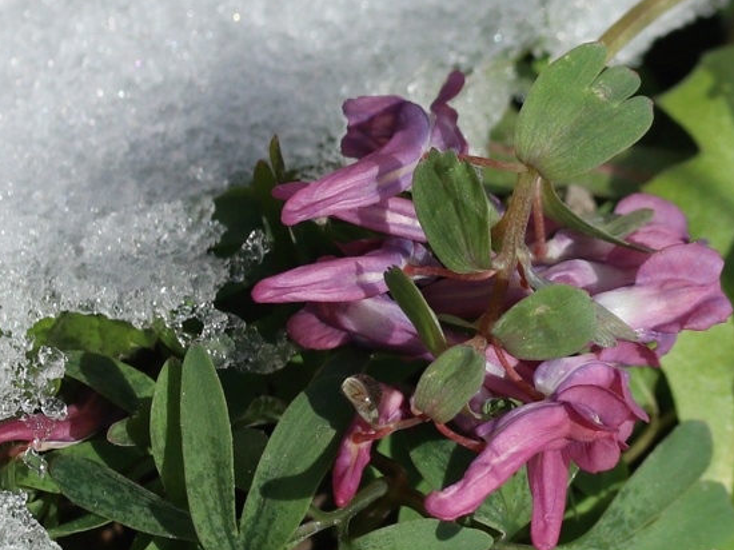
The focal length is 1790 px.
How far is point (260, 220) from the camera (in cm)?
21.8
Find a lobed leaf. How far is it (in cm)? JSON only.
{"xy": [208, 459], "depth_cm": 19.4}
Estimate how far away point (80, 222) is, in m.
0.23
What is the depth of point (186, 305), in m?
0.22
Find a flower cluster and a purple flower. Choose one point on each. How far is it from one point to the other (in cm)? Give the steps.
Flower cluster: pixel (482, 317), depth ≈ 19.1 cm
Purple flower: pixel (549, 442), depth ≈ 19.2 cm
Gap in the image plane ≈ 1.5 cm
Depth gap = 19.2 − 19.1 = 0.1 cm
Straight-line distance = √(gap in the image plane² + depth gap²) = √(1.5² + 0.1²) = 1.5 cm
